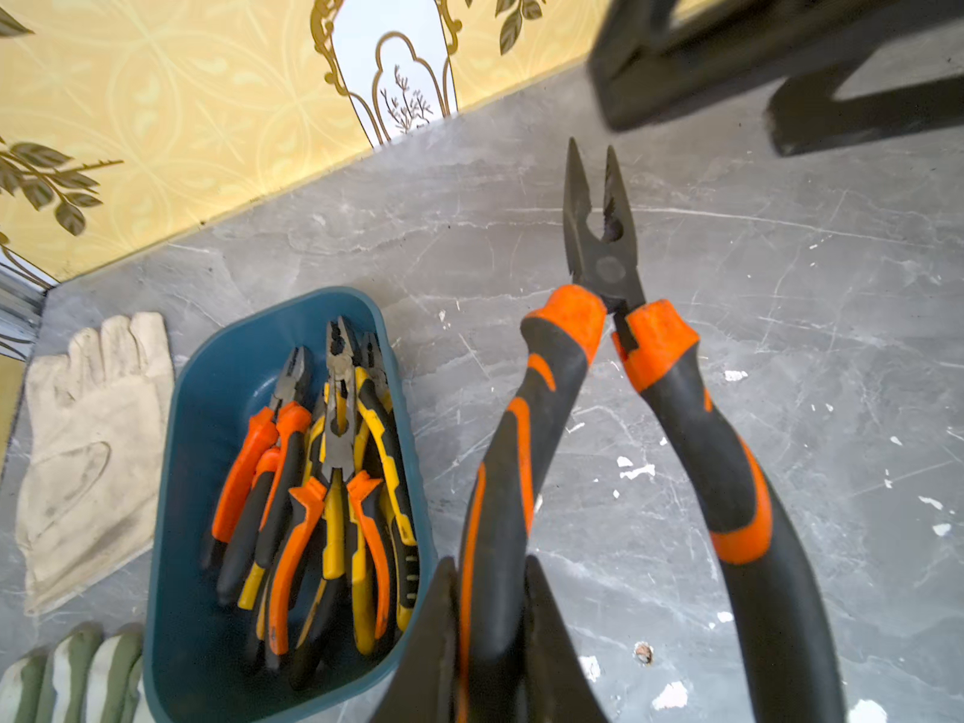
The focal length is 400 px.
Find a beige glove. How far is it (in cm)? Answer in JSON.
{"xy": [97, 390], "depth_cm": 38.6}
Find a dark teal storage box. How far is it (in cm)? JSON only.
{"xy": [197, 681], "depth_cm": 22.9}
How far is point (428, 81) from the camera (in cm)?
49.2
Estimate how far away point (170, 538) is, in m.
0.252
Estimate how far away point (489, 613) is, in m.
0.068
